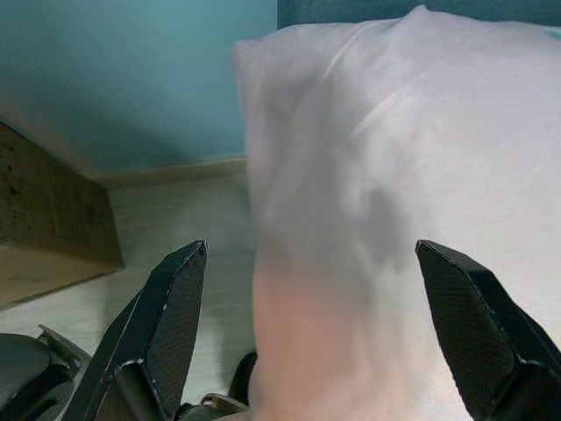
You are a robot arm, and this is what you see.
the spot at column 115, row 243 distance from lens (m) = 0.722
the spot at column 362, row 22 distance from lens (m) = 0.253
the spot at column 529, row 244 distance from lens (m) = 0.146
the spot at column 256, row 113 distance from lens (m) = 0.276
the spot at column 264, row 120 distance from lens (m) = 0.266
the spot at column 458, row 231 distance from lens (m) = 0.164
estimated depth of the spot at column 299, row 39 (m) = 0.270
